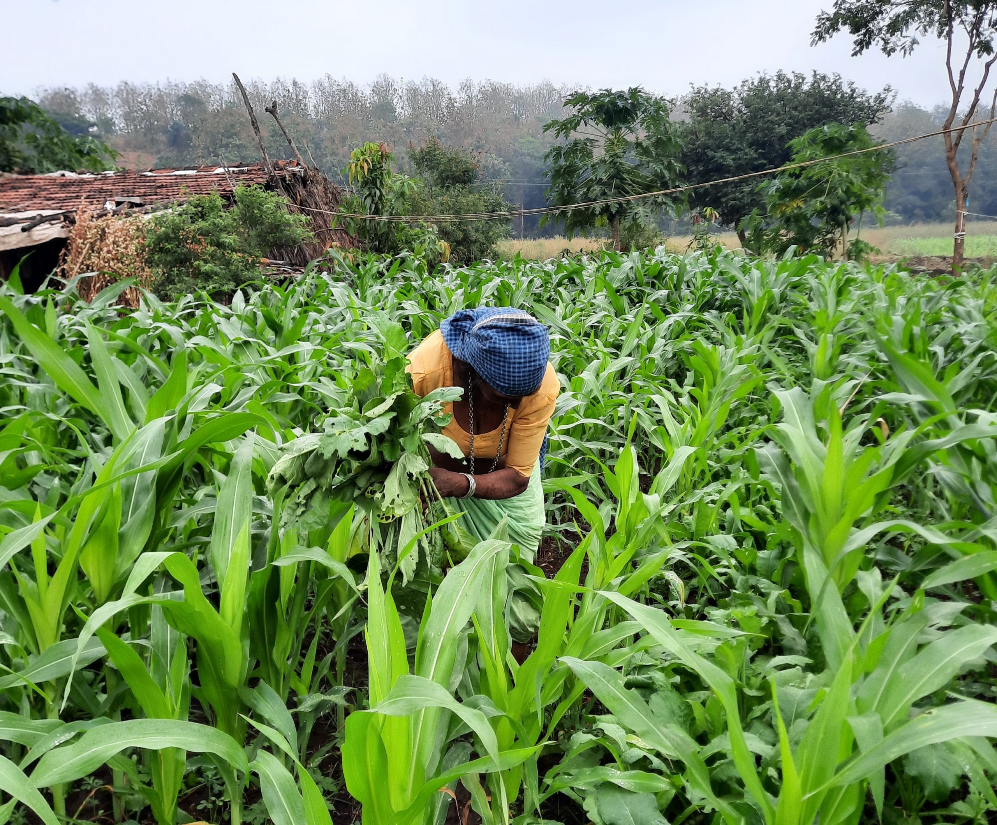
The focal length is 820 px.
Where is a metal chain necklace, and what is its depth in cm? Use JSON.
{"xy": [472, 432], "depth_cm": 229.5}
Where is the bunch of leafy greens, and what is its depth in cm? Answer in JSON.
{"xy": [369, 459], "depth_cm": 179.3}
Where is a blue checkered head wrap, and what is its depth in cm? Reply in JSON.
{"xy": [501, 346], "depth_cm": 204.7}
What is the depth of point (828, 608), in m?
1.917
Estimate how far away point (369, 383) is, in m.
1.866
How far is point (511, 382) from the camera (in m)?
2.085
